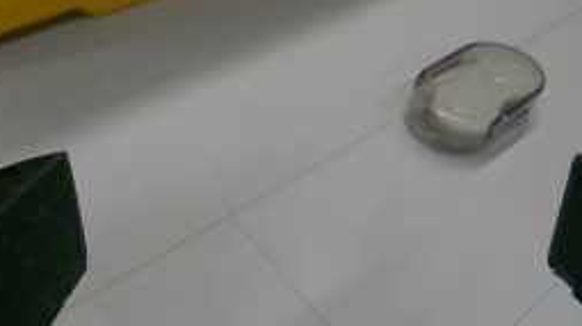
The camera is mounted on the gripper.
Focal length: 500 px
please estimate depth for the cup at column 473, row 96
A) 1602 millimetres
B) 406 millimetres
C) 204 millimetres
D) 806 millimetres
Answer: C)
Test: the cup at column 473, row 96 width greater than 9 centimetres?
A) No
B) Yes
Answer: A)
